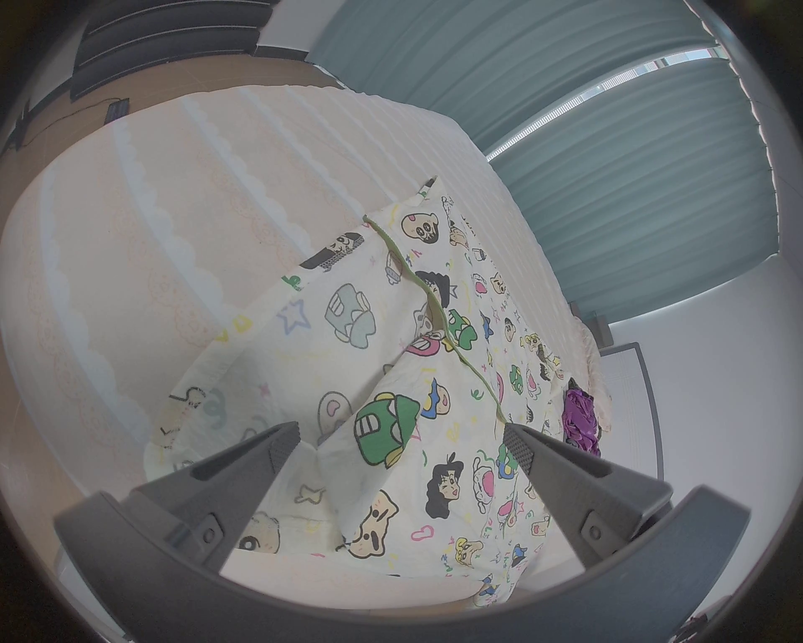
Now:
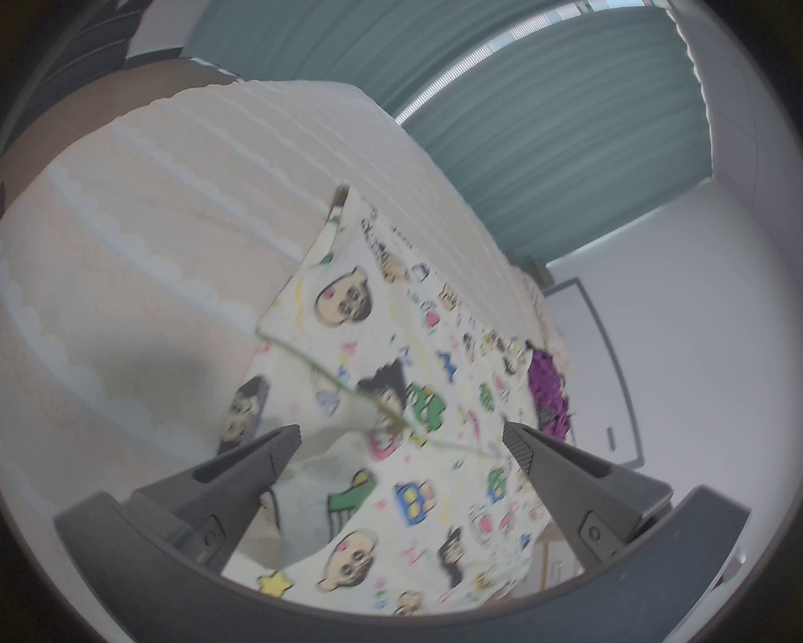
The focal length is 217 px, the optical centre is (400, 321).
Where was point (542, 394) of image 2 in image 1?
[574, 429]
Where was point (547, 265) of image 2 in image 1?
[610, 325]
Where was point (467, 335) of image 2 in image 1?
[509, 320]
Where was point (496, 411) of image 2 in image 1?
[522, 398]
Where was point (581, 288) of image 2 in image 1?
[639, 353]
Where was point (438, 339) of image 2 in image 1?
[482, 303]
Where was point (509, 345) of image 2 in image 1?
[549, 355]
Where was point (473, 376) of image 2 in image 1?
[507, 352]
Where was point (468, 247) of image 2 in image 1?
[528, 270]
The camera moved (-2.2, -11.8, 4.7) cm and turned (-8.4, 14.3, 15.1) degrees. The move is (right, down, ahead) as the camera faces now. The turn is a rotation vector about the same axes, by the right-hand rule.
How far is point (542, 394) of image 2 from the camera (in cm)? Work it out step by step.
In image 1: (574, 429)
Lens distortion: too large to triangulate
Estimated depth ≈ 56.3 cm
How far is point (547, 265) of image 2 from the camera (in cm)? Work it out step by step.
In image 1: (610, 325)
Lens distortion: too large to triangulate
Estimated depth ≈ 181.1 cm
